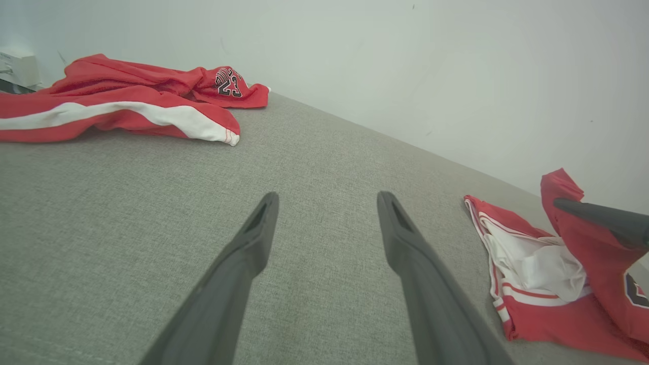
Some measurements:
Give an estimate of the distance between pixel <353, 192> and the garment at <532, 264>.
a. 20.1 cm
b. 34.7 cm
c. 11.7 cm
a
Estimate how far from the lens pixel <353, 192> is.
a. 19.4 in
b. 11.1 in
b
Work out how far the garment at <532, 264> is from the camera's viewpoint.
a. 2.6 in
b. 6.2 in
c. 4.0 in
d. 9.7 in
d
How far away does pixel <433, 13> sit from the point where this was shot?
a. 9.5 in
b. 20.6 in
b
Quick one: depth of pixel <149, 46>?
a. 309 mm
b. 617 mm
b
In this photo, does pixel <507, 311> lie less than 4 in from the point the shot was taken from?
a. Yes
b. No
b
